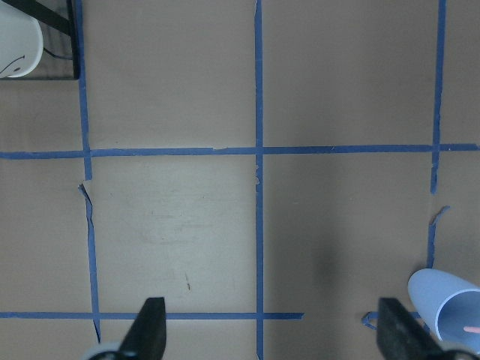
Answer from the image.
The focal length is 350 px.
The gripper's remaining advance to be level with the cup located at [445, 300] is 22 cm.
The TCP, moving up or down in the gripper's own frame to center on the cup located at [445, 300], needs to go 10 cm down.
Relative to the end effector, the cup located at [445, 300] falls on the right.
